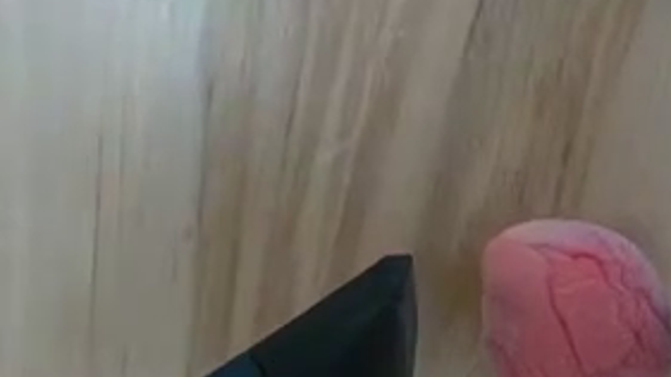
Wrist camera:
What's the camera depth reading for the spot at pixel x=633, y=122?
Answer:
10.9 cm.
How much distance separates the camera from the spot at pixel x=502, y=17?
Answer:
10.9 cm.
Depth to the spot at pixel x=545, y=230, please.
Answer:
10.8 cm.
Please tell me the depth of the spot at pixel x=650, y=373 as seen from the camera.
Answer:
10.2 cm.
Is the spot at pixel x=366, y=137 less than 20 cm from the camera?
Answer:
Yes.
